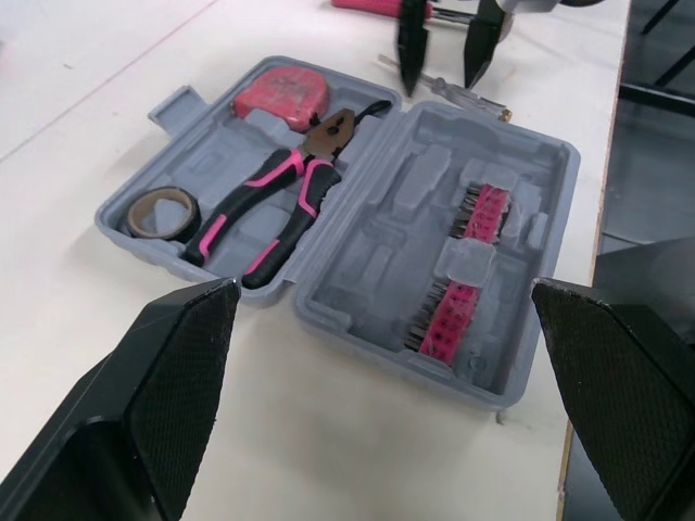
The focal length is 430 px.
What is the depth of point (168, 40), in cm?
38.5
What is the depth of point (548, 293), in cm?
9.8
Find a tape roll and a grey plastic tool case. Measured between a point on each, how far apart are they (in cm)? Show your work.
Tape roll: at (141, 208), depth: about 25.7 cm
Grey plastic tool case: at (370, 259), depth: about 24.3 cm
Difference in the image plane: about 14.1 cm
Depth difference = 25.7 - 24.3 = 1.4 cm
Distance = sqrt(difference in the image plane^2 + depth difference^2) = sqrt(14.1^2 + 1.4^2) = 14.2 cm
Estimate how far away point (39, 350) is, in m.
0.21
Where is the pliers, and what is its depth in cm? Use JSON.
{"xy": [310, 162], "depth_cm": 27.3}
